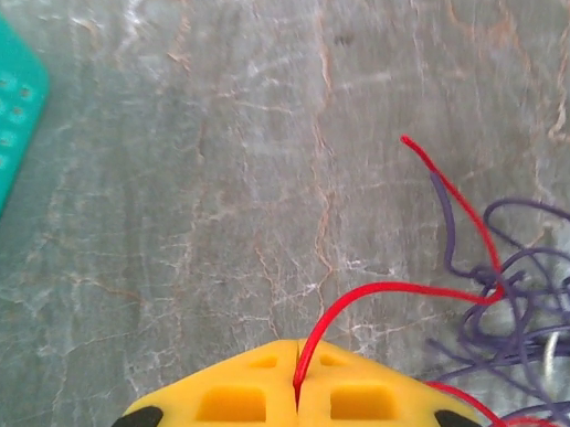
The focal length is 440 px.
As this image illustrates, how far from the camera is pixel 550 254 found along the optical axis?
0.505 feet

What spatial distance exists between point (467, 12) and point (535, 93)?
4.2cm

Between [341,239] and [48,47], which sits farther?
[48,47]

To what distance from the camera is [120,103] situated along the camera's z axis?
19.8 cm

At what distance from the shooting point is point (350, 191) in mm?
172

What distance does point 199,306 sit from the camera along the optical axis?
17.9 cm

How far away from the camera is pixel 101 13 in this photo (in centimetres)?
20.7

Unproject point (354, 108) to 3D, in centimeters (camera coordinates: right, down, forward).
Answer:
(2.8, -4.3, 17.6)

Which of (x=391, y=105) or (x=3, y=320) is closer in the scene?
(x=391, y=105)

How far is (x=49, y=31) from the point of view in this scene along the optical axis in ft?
0.696

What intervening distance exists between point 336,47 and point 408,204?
7.2 centimetres

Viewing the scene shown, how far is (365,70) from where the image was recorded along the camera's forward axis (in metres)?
0.177

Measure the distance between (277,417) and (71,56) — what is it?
0.674 ft

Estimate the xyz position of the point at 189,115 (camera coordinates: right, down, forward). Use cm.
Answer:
(-4.2, -4.3, 19.1)

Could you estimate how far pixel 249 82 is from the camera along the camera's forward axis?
0.187 m

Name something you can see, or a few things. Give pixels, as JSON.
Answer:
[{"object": "red cable", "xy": [386, 287]}]

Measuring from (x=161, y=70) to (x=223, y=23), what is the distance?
3.5cm

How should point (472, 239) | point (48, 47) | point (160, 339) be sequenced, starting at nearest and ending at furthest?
point (472, 239)
point (160, 339)
point (48, 47)
